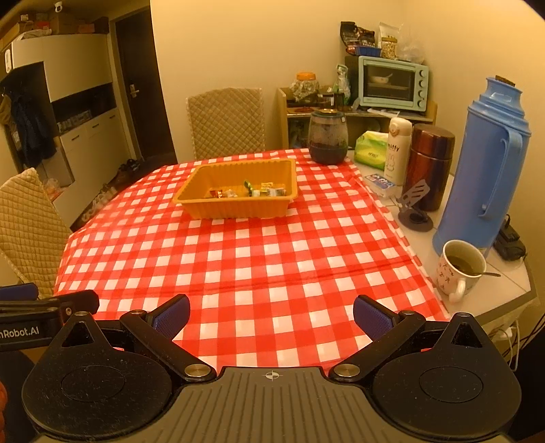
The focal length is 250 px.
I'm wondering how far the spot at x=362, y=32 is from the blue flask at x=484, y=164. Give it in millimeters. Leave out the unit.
1451
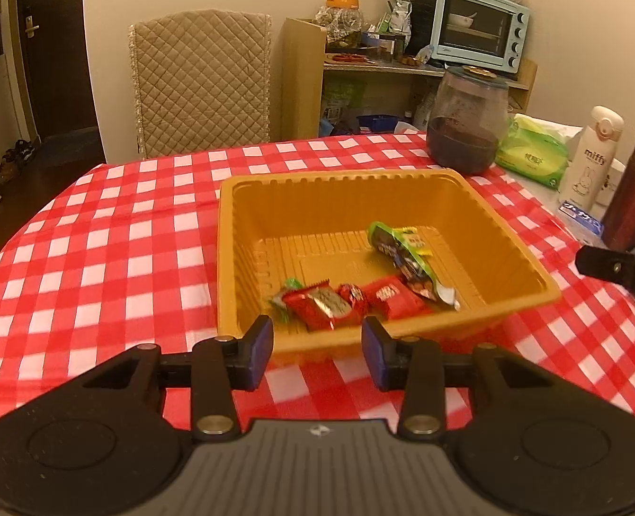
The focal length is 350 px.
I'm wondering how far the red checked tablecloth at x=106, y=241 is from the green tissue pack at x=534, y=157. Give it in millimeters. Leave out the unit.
678
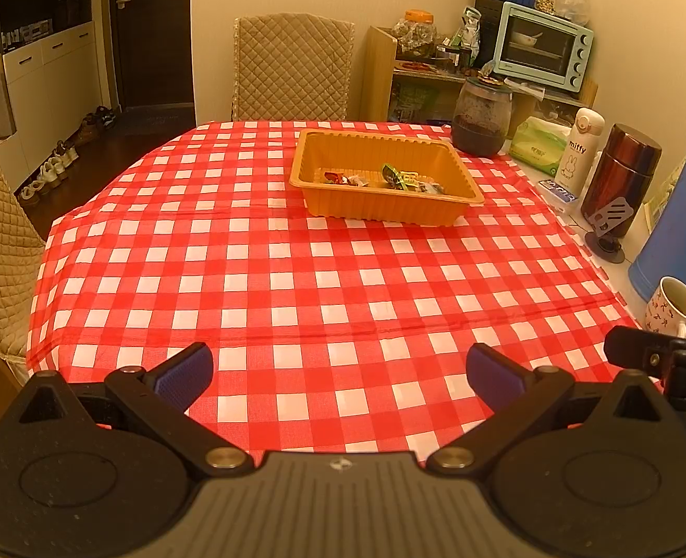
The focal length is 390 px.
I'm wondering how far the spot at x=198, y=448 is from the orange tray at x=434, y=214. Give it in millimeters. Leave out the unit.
523
